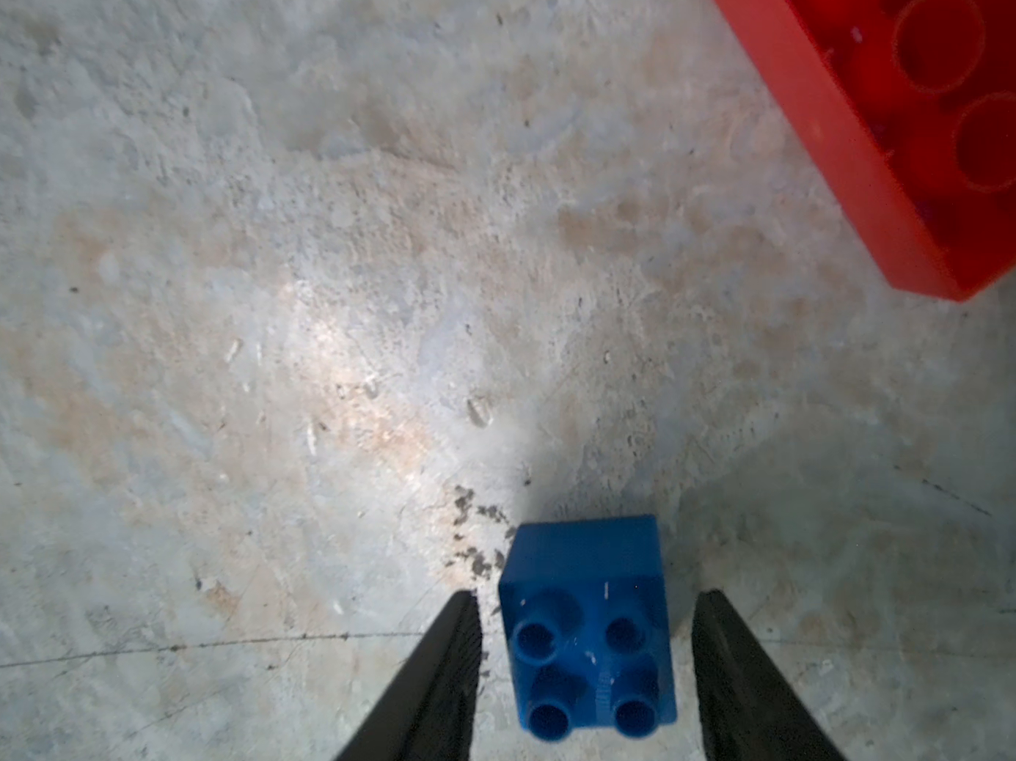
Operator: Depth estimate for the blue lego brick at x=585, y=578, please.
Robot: The camera is 86 mm from the blue lego brick at x=585, y=578.
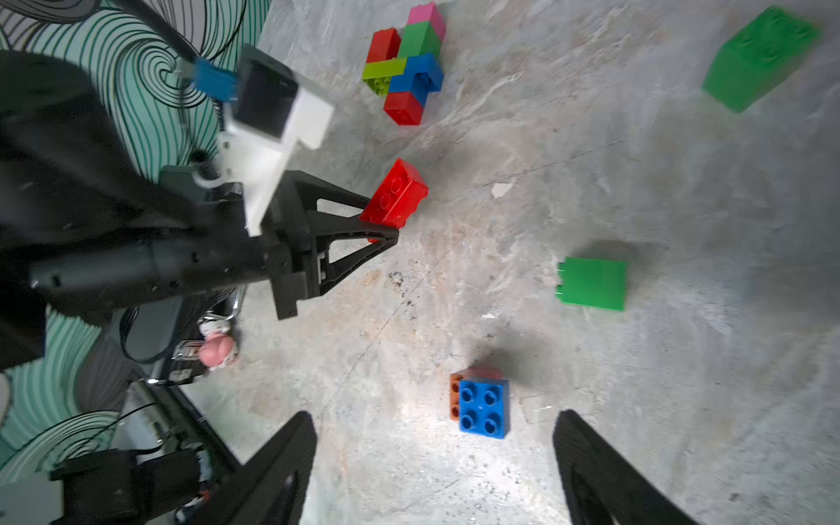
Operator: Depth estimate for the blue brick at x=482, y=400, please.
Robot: The camera is 200 mm from the blue brick at x=482, y=400.
